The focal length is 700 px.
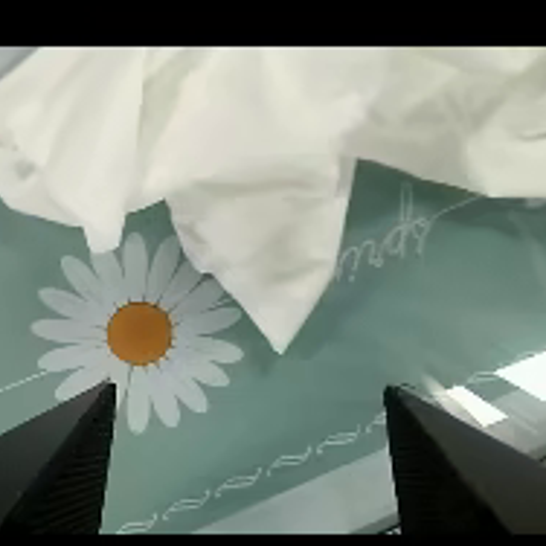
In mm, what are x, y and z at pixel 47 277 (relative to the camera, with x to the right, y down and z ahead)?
(-125, 2, 387)

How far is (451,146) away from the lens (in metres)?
0.434

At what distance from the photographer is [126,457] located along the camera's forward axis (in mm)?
408

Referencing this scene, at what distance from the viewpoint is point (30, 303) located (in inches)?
15.19

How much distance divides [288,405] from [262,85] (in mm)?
192

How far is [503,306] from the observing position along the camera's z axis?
455mm

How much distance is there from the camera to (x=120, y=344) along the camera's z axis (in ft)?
1.311

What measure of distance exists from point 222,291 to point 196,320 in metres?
0.023

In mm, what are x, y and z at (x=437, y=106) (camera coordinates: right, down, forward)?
(99, -101, 430)

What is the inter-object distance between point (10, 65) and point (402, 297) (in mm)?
262

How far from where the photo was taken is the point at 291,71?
40.8 cm

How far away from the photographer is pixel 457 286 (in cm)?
44.5

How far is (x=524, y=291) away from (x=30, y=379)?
0.312 metres

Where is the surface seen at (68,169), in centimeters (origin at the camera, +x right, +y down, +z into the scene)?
(-11.3, -5.7, 38.5)

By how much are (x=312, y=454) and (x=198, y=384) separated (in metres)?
0.087

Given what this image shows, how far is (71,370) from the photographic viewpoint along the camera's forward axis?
39.5cm

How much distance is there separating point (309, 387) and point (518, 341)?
0.145 meters

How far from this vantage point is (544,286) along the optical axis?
460 mm
